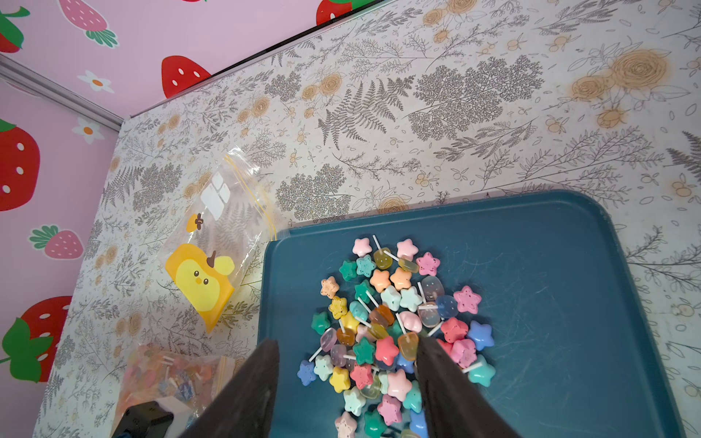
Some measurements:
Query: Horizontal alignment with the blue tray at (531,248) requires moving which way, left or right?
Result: right
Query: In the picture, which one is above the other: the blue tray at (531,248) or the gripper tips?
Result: the blue tray at (531,248)
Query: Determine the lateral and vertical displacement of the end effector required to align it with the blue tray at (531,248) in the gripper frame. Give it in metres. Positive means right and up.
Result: (0.180, -0.047)
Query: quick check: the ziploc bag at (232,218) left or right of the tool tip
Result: left
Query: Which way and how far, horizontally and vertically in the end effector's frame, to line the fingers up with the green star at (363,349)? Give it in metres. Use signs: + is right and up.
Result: (0.017, -0.139)
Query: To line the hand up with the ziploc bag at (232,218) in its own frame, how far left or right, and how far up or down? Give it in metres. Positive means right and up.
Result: (-0.197, -0.104)
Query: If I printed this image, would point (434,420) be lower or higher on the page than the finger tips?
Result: lower
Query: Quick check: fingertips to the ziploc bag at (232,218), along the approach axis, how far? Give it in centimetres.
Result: 30.8
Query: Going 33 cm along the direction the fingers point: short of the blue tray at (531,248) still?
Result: no
